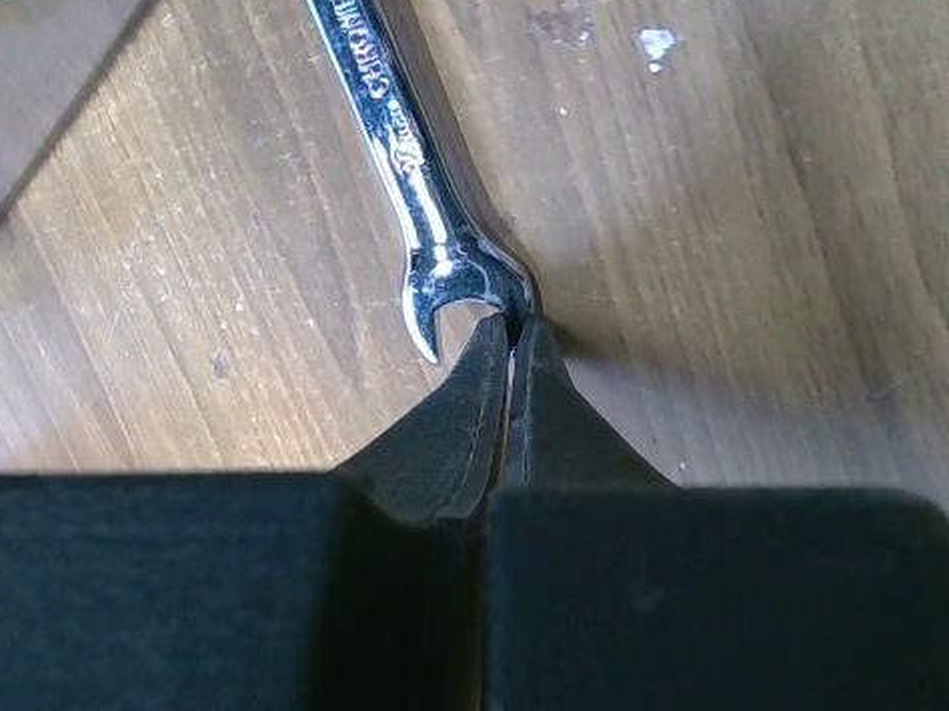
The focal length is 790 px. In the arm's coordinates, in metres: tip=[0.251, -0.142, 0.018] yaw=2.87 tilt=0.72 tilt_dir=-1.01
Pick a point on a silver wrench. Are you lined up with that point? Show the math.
Silver wrench: pixel (453, 259)
Spot straight below the gripper: (535, 327)
Error right in the image ≈ -0.012 m
Error up in the image ≈ 0.015 m
Image right, in the arm's axes = (cos(yaw), sin(yaw)) = (cos(2.87), sin(2.87)) = (-0.963, 0.268)
Image up, in the arm's axes = (-sin(yaw), cos(yaw)) = (-0.268, -0.963)
Move = error right × image right + error up × image up = -0.012 × (-0.963, 0.268) + 0.015 × (-0.268, -0.963) = (0.008, -0.018) m
New position = tip + move = (0.251, -0.142) + (0.008, -0.018) = (0.259, -0.160) m
Distance to move = √(0.008² + (-0.018)²) = 0.01970 m
Lined up (within 0.02 m)? 0.01970 < 0.02, so yes
